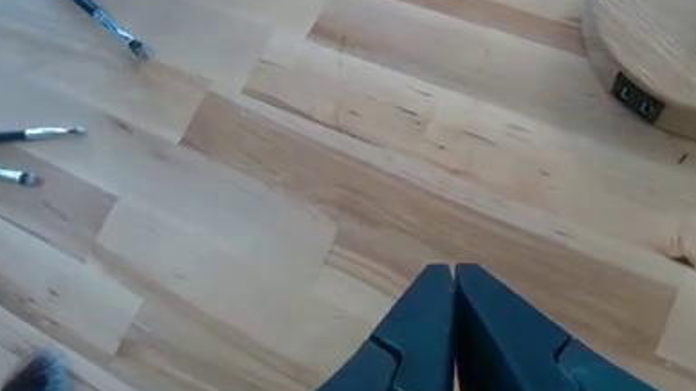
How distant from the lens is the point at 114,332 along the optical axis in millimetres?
342

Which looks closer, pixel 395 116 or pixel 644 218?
pixel 644 218

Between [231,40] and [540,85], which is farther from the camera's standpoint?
[231,40]

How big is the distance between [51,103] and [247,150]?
0.148 m

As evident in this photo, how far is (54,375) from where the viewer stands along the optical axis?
337 millimetres

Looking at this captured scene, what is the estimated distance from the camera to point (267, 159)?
1.134ft

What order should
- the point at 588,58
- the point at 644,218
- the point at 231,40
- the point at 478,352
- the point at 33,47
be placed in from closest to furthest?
the point at 478,352, the point at 644,218, the point at 588,58, the point at 231,40, the point at 33,47

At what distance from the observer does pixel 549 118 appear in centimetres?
30.6

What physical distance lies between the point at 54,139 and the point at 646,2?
360mm

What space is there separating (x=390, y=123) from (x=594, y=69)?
11.6 centimetres

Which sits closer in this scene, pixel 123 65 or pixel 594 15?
pixel 594 15

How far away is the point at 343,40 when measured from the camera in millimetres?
354

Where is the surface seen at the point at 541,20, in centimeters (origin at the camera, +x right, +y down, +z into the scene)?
(11.1, -10.0, 32.2)

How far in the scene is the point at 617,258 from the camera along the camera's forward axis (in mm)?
278

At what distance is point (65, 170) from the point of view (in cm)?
38.1

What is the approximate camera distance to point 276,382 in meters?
0.309

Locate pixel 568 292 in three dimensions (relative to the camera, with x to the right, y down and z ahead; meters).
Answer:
(0.110, 0.048, 0.280)

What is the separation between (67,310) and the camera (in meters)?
0.354

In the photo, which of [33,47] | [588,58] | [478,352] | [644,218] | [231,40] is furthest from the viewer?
[33,47]

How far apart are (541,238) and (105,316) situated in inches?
9.74

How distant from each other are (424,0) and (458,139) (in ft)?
0.304

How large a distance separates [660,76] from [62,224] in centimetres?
34.8

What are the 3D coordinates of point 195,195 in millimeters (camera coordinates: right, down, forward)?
(-88, 0, 352)
